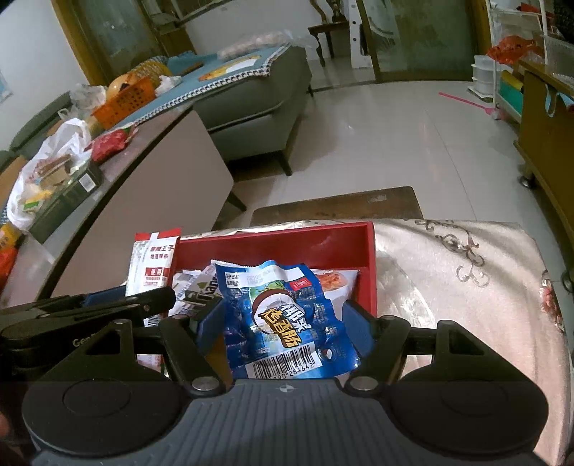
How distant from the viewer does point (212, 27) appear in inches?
87.24

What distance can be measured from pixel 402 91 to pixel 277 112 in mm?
919

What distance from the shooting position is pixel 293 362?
0.119 m

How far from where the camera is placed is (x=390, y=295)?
25.8 centimetres

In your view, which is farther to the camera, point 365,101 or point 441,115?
point 365,101

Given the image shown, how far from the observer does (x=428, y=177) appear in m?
0.733

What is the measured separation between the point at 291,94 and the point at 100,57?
2147 mm

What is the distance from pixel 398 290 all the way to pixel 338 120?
3.580ft

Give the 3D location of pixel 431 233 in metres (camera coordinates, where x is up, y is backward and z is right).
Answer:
(0.011, -0.294, 0.176)

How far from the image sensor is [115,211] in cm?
41.2

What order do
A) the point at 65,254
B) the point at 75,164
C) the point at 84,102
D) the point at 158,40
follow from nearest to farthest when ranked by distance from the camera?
the point at 65,254 → the point at 75,164 → the point at 84,102 → the point at 158,40

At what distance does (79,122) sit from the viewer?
0.532 m

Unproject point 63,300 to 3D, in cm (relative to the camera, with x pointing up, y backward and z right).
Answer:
(-4.7, -15.5, -18.0)

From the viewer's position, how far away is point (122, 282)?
421mm

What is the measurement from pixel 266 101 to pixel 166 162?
0.356m

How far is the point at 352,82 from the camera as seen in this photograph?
1496 millimetres

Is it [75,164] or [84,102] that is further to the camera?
[84,102]

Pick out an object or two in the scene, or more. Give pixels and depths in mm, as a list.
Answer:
- floral cloth (466, 280): 234 mm
- crumpled blue packet (283, 319): 133 mm
